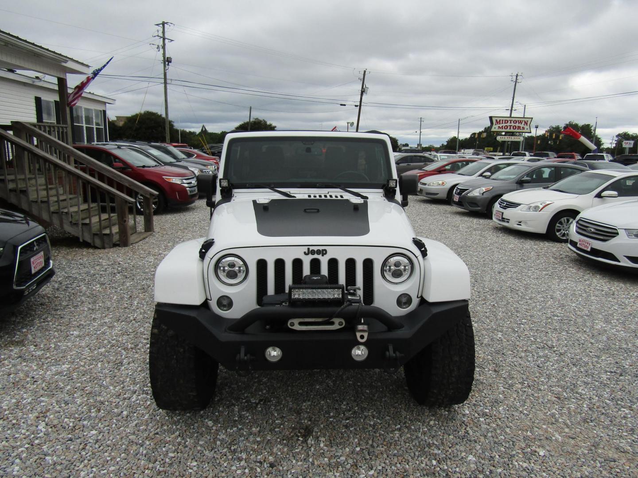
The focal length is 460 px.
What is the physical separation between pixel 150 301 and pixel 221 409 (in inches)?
96.6

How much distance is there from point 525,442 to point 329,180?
7.68ft

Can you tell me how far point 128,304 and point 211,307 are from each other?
281 cm

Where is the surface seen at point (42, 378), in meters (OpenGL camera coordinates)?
(-2.07, -1.05, -3.43)

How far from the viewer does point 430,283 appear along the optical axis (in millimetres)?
2656

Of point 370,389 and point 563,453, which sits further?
point 370,389

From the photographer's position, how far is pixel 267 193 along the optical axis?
3.72 metres

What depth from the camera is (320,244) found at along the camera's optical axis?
2.61m

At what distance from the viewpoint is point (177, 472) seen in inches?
97.3

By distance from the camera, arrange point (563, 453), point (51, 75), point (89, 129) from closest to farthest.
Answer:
point (563, 453) < point (51, 75) < point (89, 129)

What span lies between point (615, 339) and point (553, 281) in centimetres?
196

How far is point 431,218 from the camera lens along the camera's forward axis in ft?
38.6

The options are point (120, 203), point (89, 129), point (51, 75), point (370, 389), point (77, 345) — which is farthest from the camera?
point (89, 129)

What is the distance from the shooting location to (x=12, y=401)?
3105 millimetres

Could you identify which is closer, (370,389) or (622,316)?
(370,389)

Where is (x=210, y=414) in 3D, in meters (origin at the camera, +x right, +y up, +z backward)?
(-0.71, -1.14, -2.97)

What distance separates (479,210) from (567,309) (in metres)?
6.86

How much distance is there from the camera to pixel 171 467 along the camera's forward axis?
8.23 ft

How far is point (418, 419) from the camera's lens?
296 cm

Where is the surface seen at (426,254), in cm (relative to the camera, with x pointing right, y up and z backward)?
(65, -9, -277)

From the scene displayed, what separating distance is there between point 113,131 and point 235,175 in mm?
57277

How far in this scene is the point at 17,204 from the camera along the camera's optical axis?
7.30m

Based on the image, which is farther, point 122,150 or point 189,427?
point 122,150
